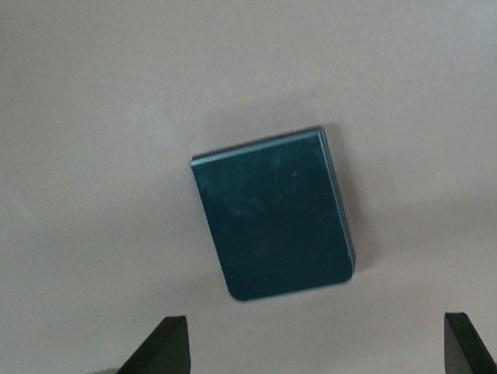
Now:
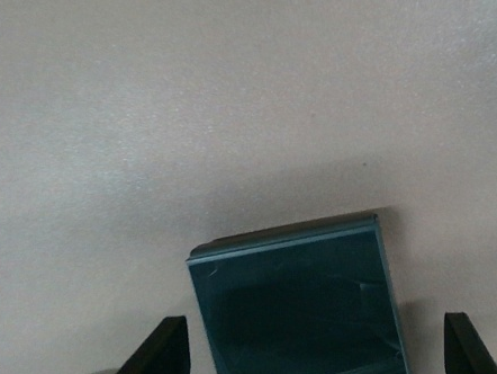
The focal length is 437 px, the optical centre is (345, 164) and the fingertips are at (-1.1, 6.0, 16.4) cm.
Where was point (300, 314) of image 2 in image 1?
[271, 197]
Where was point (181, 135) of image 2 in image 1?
[183, 77]
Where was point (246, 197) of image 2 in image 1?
[230, 120]
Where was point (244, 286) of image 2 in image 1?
[231, 178]
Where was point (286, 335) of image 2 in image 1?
[261, 213]
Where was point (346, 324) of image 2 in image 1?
[303, 203]
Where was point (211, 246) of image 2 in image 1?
[207, 153]
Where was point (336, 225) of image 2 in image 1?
[293, 133]
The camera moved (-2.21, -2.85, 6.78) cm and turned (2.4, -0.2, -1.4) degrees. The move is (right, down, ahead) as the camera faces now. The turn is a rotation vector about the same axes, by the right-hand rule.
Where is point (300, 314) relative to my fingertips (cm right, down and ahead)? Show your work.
In image 1: (271, 197)
Lens distortion: small
With the camera's turn undone = (271, 197) rotated by (-2.4, 0.2, 1.4) degrees = (271, 214)
Shift in y = 214 - 314 = -100 px
Pixels from centre = 214 - 164 = 50 px
Depth = (focal length × move down - pixels from centre × move ahead) / shift = (437 × (-2.85) - 50 × 6.78) / (-100) = (-1245.45 - 339) / (-100) = -1584.45 / (-100) = 15.8 cm
Right of the camera = (x - centre x) × depth / focal length = (300 - 345) × 15.8 / 437 = -1.6 cm
Down from the camera = (y - centre y) × depth / focal length = (314 - 164) × 15.8 / 437 = 5.4 cm
From the fingertips = (right, down, depth) - fingertips = (-1.6, 5.4, 15.8) - (-1.1, 6.0, 16.4) = (-0.5, -0.6, -0.6) cm
Between the fingers? yes
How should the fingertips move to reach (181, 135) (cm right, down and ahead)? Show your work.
In image 1: (183, 77)
Lens distortion: small
With the camera's turn undone = (183, 77) rotated by (-2.4, 0.2, 1.4) degrees = (188, 92)
Shift in y = 92 - 135 = -43 px
Pixels from centre = 92 - 164 = -72 px
Depth = (focal length × move down - pixels from centre × move ahead) / shift = (437 × (-2.85) - (-72) × 6.78) / (-43) = (-1245.45 - (-488.16)) / (-43) = -757.29 / (-43) = 17.6 cm
Right of the camera = (x - centre x) × depth / focal length = (181 - 345) × 17.6 / 437 = -6.6 cm
Down from the camera = (y - centre y) × depth / focal length = (135 - 164) × 17.6 / 437 = -1.2 cm
From the fingertips = (right, down, depth) - fingertips = (-6.6, -1.2, 17.6) - (-1.1, 6.0, 16.4) = (-5.5, -7.2, 1.2) cm
Between the fingers? no
